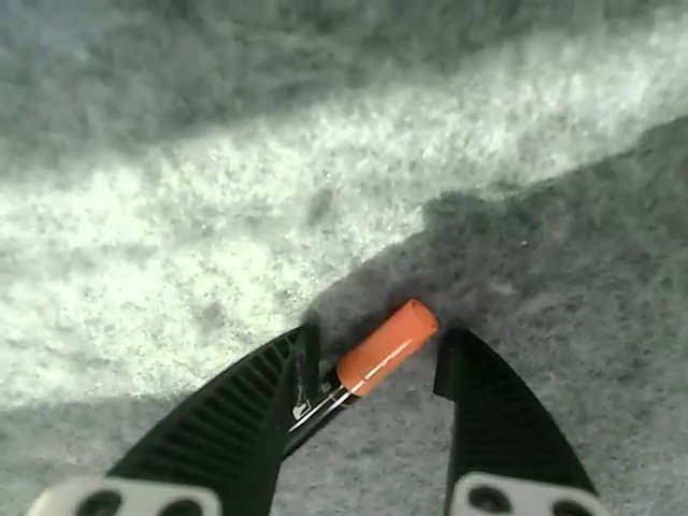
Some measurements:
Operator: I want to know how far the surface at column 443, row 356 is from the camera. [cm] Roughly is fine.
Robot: About 12 cm
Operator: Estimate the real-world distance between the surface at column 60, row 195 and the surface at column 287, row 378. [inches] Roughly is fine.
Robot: About 2 in
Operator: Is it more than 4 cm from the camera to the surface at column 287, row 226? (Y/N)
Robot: Y
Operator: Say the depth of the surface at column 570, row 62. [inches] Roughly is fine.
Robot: About 3 in
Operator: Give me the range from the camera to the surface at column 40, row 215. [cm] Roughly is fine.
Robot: About 9 cm
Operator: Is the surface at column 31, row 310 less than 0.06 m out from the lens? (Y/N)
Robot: N
